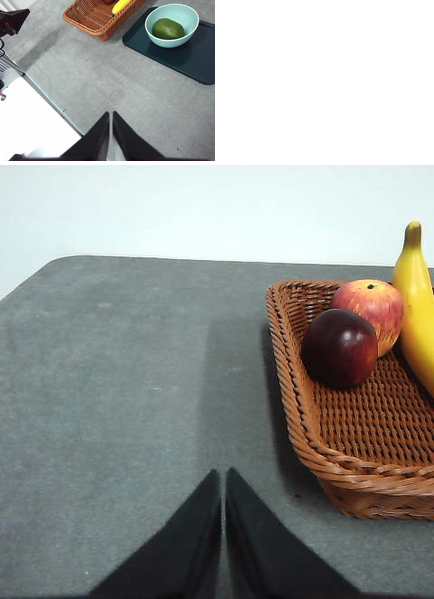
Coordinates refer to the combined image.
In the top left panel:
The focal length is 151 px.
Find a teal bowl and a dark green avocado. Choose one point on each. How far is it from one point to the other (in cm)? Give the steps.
Teal bowl: at (189, 15), depth ~ 36.9 cm
Dark green avocado: at (168, 29), depth ~ 36.0 cm
Offset across the image ~ 6.8 cm
Depth offset = 36.9 - 36.0 = 0.9 cm
Distance = sqrt(offset across the image**2 + depth offset**2) = sqrt(6.8**2 + 0.9**2) = 6.9 cm
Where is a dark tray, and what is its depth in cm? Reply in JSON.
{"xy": [188, 64], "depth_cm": 36.1}
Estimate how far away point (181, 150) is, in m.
0.29
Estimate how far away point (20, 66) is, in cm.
53.7
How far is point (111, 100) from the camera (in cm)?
37.4
